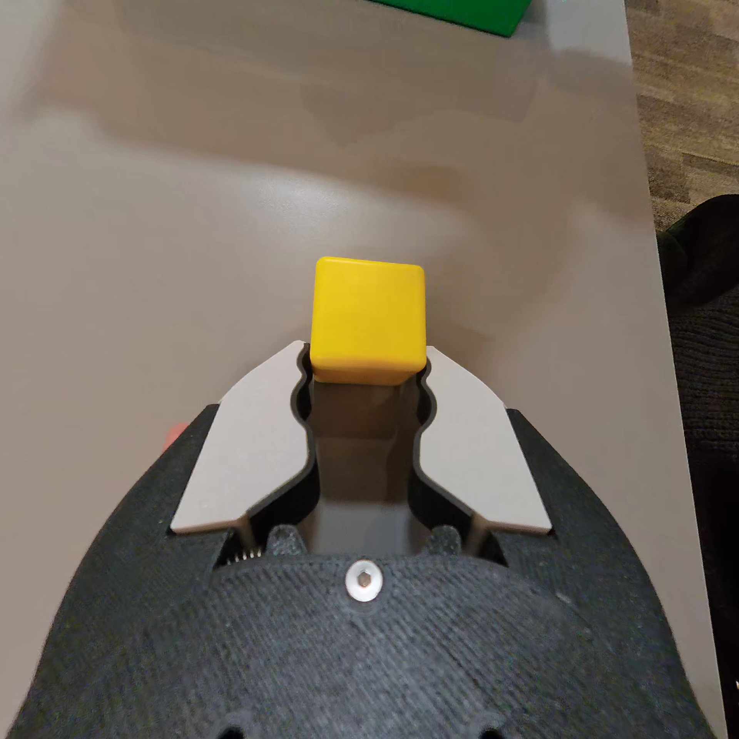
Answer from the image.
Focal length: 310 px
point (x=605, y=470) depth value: 6 inches.
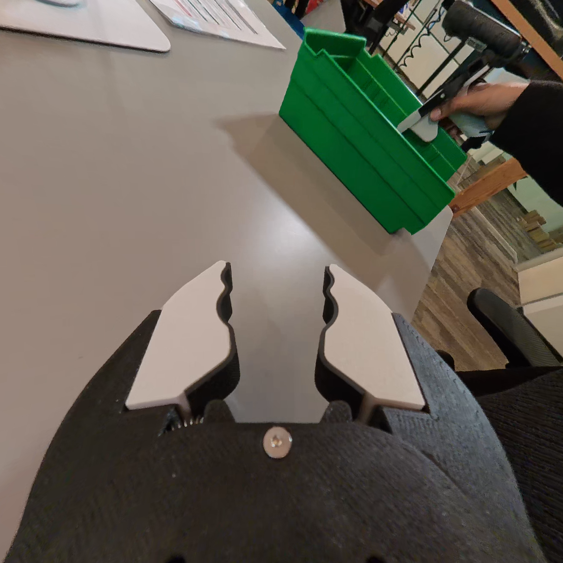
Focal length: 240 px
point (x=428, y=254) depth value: 17 inches.
